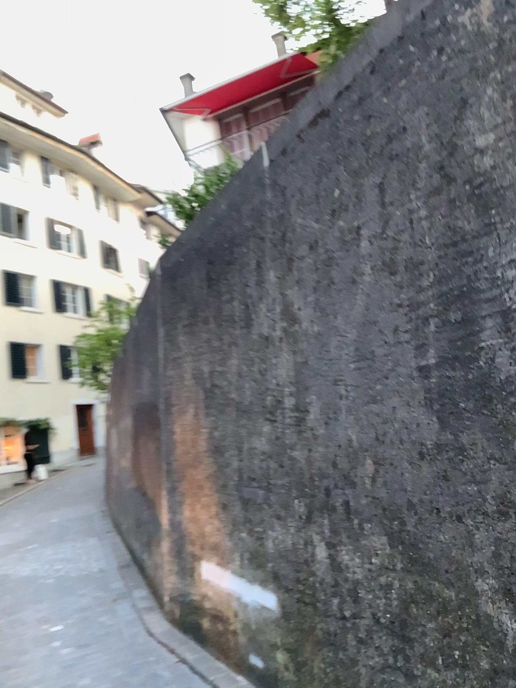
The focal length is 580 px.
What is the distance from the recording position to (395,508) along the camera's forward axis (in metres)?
2.15

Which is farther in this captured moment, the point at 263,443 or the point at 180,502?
the point at 180,502

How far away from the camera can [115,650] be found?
3777 mm

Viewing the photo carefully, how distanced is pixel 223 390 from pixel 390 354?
4.65ft

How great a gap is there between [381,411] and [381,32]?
5.13 ft

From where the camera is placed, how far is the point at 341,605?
237 cm

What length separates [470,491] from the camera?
1.87 m

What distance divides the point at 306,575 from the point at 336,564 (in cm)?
25

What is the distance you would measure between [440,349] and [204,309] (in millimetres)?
1990

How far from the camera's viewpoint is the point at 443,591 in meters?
1.93

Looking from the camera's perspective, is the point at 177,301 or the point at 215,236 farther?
the point at 177,301

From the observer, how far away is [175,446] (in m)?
4.06

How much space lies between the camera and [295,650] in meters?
2.63

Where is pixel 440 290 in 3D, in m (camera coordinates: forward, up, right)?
(2.03, 0.16, 0.65)

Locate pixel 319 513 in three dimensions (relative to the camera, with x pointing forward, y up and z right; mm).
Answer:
(2547, -779, 278)

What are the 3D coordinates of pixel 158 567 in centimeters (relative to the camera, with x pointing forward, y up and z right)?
(439, -175, -75)

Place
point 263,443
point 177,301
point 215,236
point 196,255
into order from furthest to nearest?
point 177,301 → point 196,255 → point 215,236 → point 263,443

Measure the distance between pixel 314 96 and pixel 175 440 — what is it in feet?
8.02

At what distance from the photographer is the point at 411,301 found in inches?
84.6

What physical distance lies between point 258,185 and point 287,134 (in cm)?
36

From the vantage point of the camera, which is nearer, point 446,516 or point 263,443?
point 446,516

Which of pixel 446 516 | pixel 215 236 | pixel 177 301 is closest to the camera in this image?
pixel 446 516

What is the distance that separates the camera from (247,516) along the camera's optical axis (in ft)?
10.2
